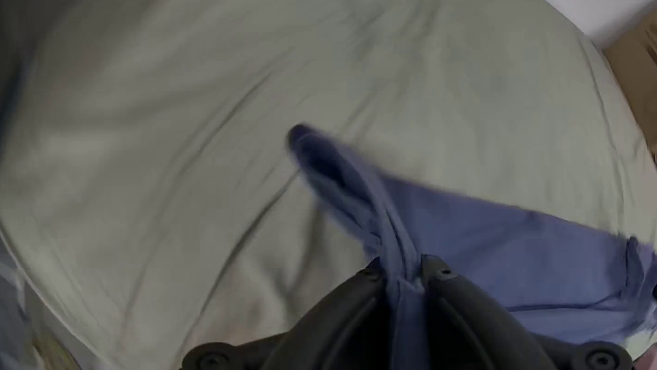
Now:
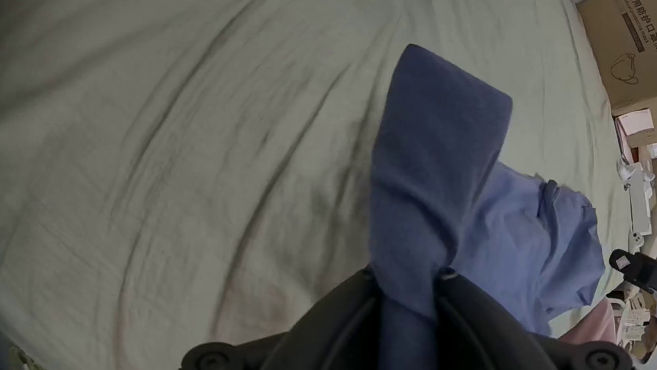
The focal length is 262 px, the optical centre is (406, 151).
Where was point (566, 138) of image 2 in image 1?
[585, 182]
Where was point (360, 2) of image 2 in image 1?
[356, 73]
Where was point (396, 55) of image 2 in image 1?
[386, 113]
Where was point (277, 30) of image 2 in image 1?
[287, 97]
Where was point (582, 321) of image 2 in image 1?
out of view
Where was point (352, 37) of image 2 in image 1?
[347, 101]
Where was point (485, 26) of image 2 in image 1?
[484, 81]
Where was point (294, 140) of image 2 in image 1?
[292, 177]
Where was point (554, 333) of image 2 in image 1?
out of view
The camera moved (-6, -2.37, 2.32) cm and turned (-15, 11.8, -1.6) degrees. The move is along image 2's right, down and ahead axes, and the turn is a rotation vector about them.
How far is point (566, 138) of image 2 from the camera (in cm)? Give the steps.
Same point in image 1: (585, 182)
Lens distortion: too large to triangulate
Depth by eye ≈ 38.5 cm
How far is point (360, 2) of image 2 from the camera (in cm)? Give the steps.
Same point in image 1: (356, 73)
Lens distortion: too large to triangulate
Depth by eye ≈ 19.1 cm
